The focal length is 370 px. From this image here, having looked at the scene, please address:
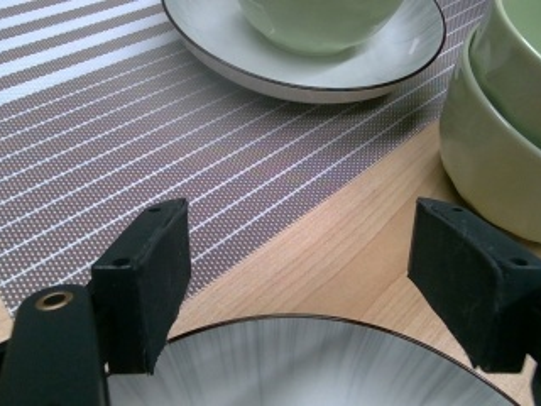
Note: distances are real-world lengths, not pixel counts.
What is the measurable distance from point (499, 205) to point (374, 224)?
5.4cm

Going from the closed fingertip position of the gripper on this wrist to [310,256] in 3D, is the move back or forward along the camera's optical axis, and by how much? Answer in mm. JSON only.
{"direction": "forward", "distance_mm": 53}

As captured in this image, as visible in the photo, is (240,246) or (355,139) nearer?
(240,246)

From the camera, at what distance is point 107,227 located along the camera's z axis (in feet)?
0.54

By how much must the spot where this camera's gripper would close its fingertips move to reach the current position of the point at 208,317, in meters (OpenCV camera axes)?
(-0.033, 0.038, 0.033)

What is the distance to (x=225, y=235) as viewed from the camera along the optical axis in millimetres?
168

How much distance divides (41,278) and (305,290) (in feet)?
0.36

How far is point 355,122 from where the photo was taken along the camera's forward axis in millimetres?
219

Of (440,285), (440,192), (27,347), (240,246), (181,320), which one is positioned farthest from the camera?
(440,192)

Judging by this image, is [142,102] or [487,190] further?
[142,102]

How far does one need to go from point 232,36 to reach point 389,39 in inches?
4.25

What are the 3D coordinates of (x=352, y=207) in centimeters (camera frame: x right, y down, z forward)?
(4.1, 0.2, 18.5)

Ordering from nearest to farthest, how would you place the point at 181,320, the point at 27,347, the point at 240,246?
the point at 27,347, the point at 181,320, the point at 240,246

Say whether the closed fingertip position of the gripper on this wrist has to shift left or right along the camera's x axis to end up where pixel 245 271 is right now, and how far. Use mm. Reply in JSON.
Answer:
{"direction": "left", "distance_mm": 19}

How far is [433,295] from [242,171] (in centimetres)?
11.9

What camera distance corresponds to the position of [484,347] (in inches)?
2.85

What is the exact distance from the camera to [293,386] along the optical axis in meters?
0.11

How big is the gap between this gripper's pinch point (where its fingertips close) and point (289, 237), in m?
0.06

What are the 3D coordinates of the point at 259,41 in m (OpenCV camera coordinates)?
(-0.007, -0.106, 0.241)

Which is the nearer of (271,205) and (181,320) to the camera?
(181,320)

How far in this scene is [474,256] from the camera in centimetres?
7.5

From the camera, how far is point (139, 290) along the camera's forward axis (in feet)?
0.22

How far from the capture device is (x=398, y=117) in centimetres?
22.6

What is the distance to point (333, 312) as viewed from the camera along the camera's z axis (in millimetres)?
153

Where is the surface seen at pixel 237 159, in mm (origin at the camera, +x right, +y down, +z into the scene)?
(-17, -23, 193)

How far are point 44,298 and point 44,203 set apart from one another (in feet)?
0.40

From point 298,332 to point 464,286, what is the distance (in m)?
0.05
